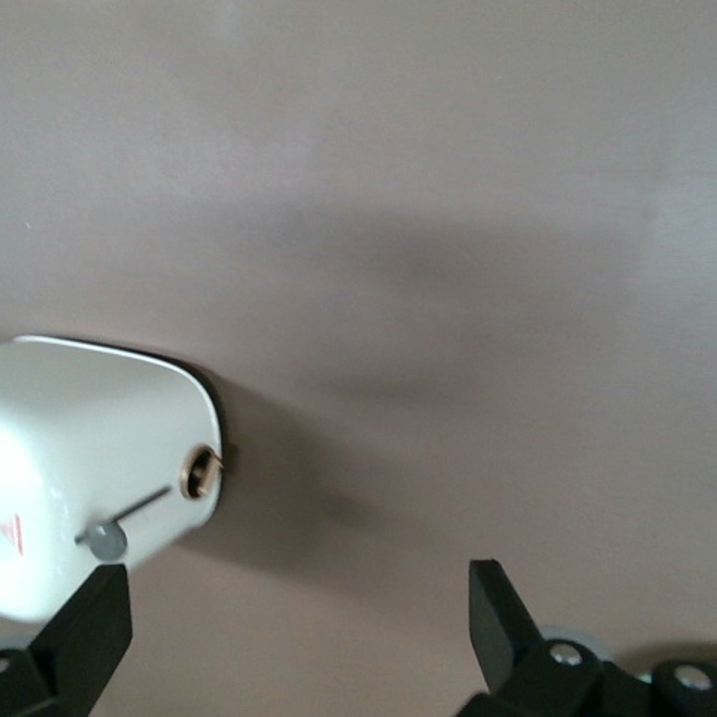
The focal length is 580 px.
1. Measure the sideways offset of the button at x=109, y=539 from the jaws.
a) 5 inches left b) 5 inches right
a
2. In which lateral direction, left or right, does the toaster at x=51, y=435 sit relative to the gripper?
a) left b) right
a
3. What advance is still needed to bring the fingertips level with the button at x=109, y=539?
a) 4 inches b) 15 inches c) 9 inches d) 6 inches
d
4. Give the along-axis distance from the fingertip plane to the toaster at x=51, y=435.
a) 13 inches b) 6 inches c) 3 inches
b
